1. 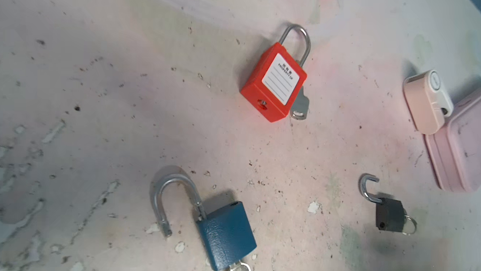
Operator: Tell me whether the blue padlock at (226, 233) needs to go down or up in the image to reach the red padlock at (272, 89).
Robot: up
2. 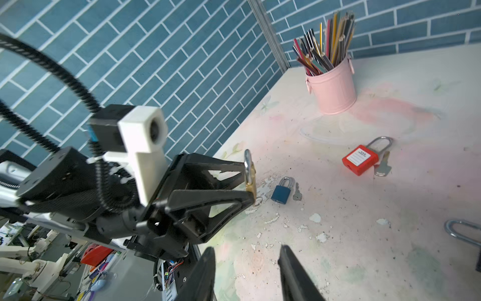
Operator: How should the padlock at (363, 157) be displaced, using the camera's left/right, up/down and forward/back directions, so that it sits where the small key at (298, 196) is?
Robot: left: 0.105 m; down: 0.080 m; forward: 0.055 m
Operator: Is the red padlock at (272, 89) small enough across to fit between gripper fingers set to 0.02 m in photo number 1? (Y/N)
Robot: N
